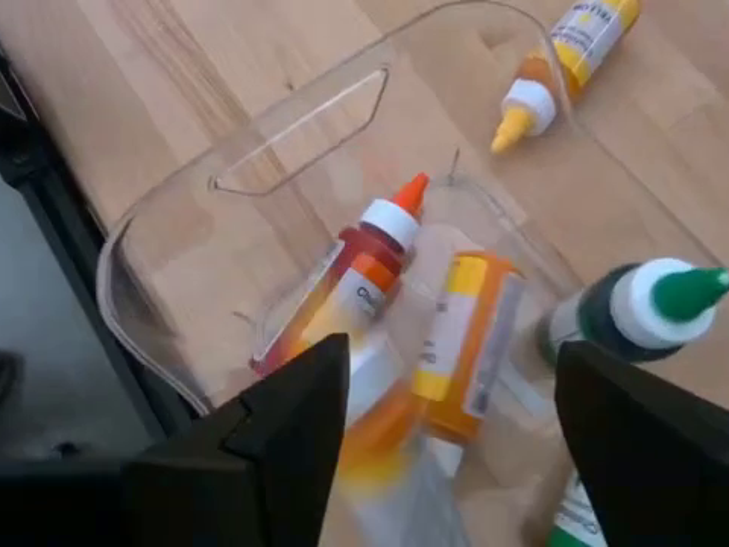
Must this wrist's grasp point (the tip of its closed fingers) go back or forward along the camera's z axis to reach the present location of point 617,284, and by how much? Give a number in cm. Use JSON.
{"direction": "forward", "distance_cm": 5.1}

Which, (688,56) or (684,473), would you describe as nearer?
(684,473)

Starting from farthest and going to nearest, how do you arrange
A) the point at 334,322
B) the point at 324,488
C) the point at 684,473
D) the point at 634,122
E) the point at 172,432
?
1. the point at 634,122
2. the point at 172,432
3. the point at 334,322
4. the point at 324,488
5. the point at 684,473

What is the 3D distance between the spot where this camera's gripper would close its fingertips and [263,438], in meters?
0.055

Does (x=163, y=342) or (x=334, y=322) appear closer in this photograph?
(x=334, y=322)

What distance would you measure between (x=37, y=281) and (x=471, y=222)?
0.777 feet

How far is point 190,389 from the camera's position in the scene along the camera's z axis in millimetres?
252

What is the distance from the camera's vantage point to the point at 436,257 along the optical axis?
0.257 m

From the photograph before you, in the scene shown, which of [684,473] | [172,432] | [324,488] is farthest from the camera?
[172,432]

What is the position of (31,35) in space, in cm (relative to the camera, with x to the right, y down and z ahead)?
(-20.1, -14.4, 31.5)

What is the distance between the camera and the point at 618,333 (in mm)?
155

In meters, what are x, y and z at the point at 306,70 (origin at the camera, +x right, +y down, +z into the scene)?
(-0.034, -0.120, 0.293)

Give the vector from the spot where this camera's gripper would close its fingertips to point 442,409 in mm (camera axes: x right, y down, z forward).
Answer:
(14, 41, 105)

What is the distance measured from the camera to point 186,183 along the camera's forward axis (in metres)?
0.281

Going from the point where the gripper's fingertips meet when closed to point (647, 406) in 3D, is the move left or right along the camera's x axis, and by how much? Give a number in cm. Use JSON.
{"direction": "right", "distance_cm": 2.0}

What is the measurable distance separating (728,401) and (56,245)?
0.352m

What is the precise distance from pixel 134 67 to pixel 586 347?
1.013 feet

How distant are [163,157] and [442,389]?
0.201 m

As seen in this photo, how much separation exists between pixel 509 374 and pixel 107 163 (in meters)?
0.247

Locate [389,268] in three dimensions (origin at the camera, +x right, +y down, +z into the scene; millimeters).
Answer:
(12, -2, 223)

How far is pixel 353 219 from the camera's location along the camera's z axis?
267mm

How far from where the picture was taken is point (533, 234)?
25.6cm

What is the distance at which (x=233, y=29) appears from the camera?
0.305 metres

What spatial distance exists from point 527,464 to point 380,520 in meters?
0.073

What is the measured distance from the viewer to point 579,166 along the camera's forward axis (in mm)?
264

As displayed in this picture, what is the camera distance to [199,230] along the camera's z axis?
0.896ft

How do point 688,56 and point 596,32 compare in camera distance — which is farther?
point 688,56
